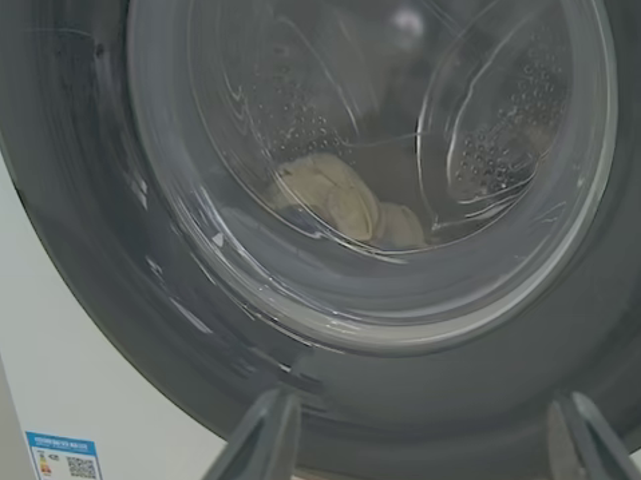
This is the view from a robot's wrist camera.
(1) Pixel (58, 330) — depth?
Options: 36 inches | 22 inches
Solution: 22 inches
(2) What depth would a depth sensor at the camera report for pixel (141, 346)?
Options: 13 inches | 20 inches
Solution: 20 inches
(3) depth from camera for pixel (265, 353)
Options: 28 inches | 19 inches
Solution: 19 inches
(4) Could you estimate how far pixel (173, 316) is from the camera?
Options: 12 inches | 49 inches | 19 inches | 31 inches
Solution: 19 inches
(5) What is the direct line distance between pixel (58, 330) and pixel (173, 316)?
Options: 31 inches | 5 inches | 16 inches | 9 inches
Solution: 5 inches
